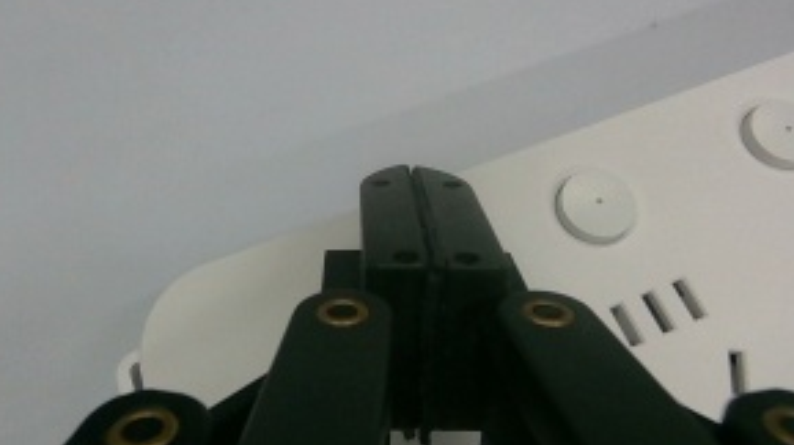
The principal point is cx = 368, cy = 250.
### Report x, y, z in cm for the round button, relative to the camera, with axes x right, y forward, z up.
4.3, 11.3, 0.8

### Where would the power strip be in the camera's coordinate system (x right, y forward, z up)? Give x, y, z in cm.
7.1, 11.1, 0.2

